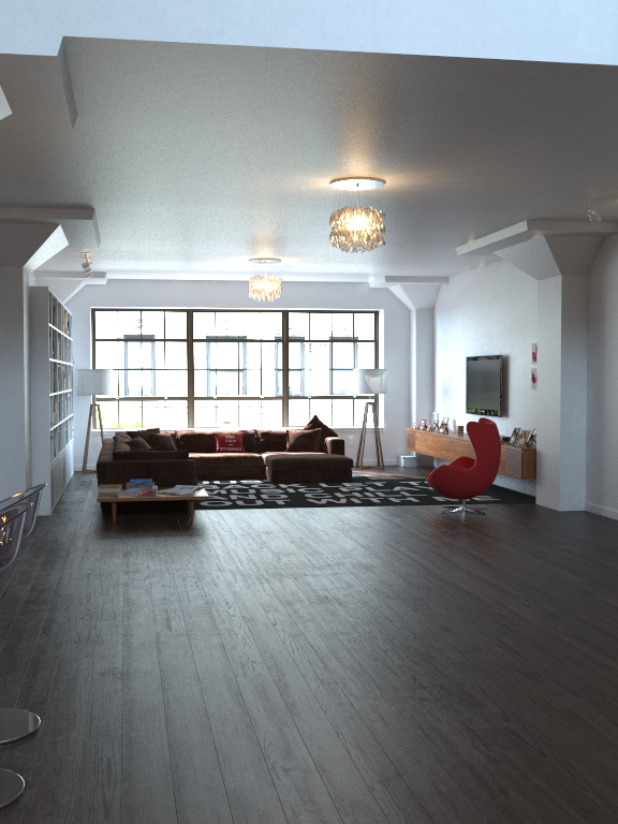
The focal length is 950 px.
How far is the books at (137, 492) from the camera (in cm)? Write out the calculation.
Edge pixels: (118, 493), (155, 492)
Real size ≈ 38.0 cm
Size in the image = √((155 − 118)² + (493 − 492)²) = 37 px
Depth = focal length × real size / size in the image = 950 × 38.0 / 37 = 975.7 cm
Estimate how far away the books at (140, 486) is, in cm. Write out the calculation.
Edge pixels: (126, 486), (159, 487)
Real size ≈ 35.5 cm
Size in the image = √((159 − 126)² + (487 − 486)²) = 33 px
Depth = focal length × real size / size in the image = 950 × 35.5 / 33 = 1022.0 cm
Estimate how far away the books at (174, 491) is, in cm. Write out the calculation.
Edge pixels: (156, 490), (196, 490)
Real size ≈ 40.1 cm
Size in the image = 196 − 156 = 40 px
Depth = focal length × real size / size in the image = 950 × 40.1 / 40 = 952.4 cm
